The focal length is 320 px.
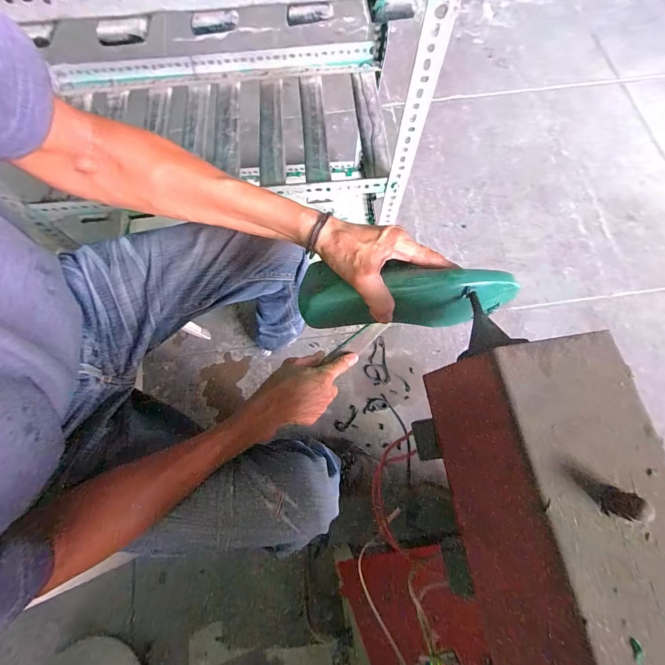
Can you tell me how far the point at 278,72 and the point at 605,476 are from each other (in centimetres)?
96.1

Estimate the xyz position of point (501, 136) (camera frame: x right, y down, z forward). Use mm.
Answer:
(639, -739, 1223)

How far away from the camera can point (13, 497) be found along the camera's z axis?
274 millimetres

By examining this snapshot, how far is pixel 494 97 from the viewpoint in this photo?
128.7 centimetres

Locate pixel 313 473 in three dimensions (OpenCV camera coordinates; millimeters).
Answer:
(-22, 170, 391)

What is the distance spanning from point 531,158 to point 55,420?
1499 mm

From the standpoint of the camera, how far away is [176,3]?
361 millimetres

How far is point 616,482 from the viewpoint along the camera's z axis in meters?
0.187

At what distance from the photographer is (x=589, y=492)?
0.186 metres

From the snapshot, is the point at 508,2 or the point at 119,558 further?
the point at 508,2

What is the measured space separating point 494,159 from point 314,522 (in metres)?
1.327

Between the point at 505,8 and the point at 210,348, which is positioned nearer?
the point at 210,348

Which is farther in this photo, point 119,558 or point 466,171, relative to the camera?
point 466,171

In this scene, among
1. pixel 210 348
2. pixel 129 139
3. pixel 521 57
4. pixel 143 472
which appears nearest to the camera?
pixel 129 139

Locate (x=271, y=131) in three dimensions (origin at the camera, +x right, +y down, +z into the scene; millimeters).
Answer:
(-138, -453, 731)

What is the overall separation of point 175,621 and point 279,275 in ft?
2.920

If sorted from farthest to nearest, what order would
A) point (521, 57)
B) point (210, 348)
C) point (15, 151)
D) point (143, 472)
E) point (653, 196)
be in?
point (521, 57) → point (653, 196) → point (210, 348) → point (143, 472) → point (15, 151)

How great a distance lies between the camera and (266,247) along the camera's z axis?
0.500 m

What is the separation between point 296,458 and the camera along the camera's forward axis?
0.407 meters

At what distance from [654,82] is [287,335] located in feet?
5.856

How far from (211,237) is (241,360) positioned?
1.811ft

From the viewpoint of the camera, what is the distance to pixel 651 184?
1119mm

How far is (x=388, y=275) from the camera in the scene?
1.073ft
